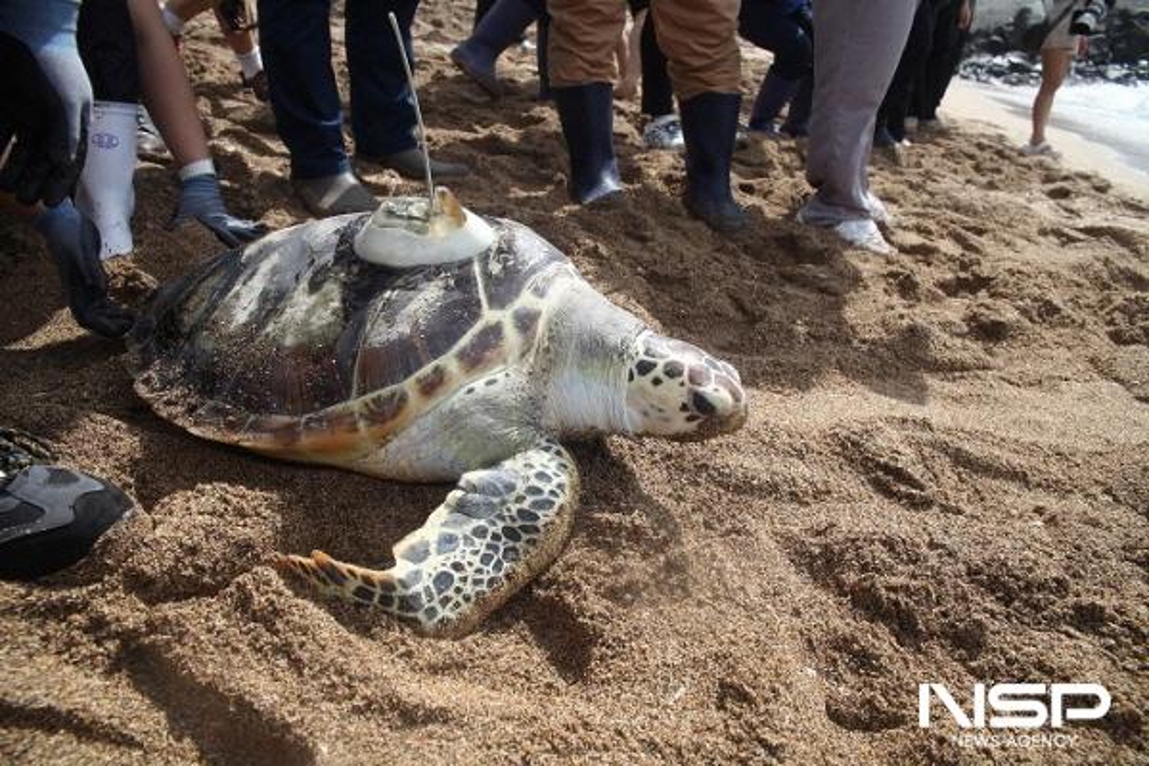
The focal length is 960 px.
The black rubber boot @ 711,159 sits 217.1 centimeters from the camera.
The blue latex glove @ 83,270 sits 144.1 centimeters from the camera.
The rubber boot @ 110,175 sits 164.9 centimeters from the camera.
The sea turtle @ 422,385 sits 124.1 centimeters from the camera.
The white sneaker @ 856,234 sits 217.1 centimeters from the camera.
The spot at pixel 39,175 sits 137.4 centimeters from the camera.
